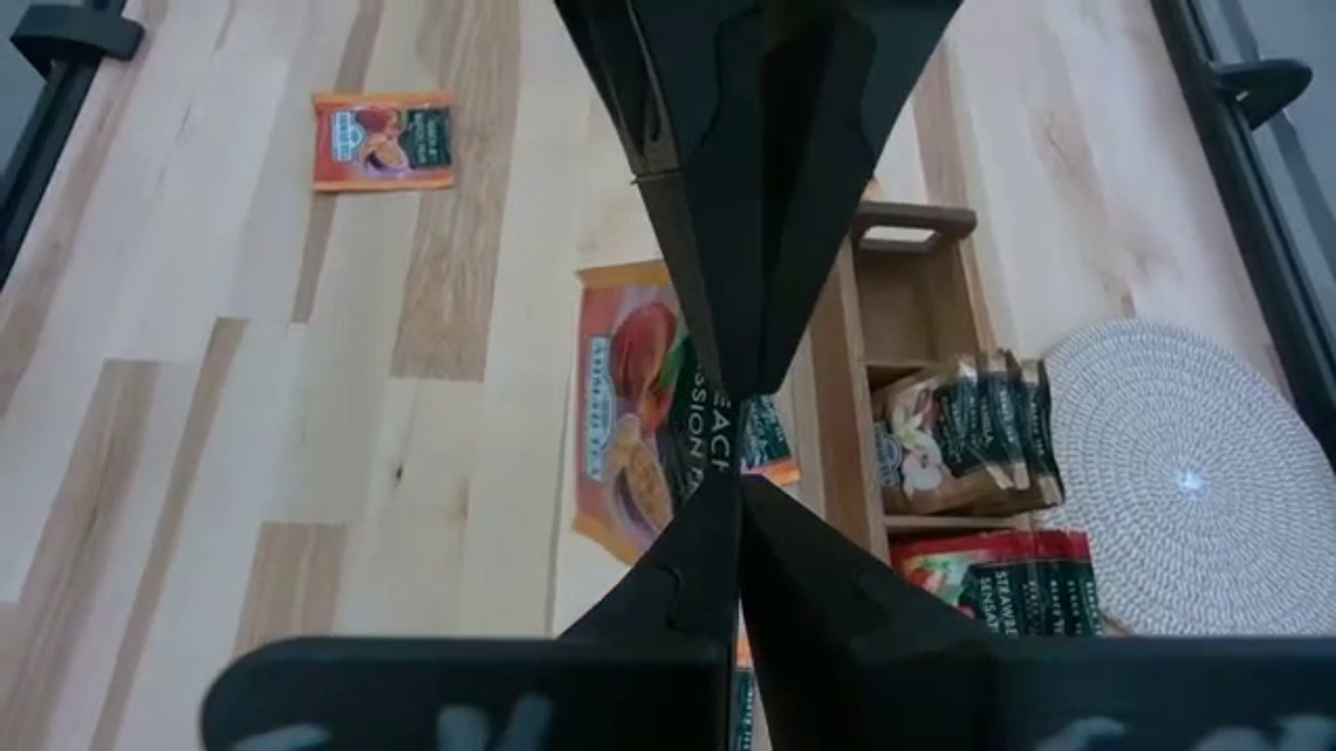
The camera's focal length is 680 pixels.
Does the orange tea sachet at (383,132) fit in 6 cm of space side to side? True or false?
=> False.
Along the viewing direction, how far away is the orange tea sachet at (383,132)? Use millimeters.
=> 386 mm.
